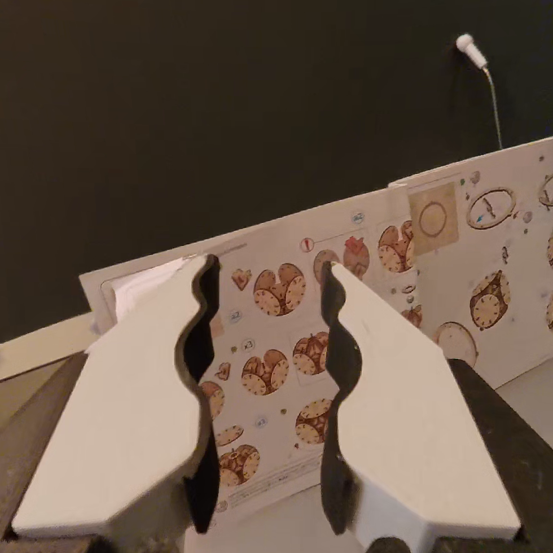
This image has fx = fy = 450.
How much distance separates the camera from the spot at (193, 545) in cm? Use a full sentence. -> The spot at (193, 545) appears at a camera distance of 25.4 cm.
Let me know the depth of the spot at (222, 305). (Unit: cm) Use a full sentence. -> The camera sees the spot at (222, 305) at a depth of 22.5 cm.
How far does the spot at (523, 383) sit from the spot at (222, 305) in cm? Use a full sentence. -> The segment joining the spot at (222, 305) and the spot at (523, 383) has a length of 24.9 cm.
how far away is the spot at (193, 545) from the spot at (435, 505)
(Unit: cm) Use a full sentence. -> The spot at (193, 545) lies at a distance from the spot at (435, 505) of about 23.8 cm.
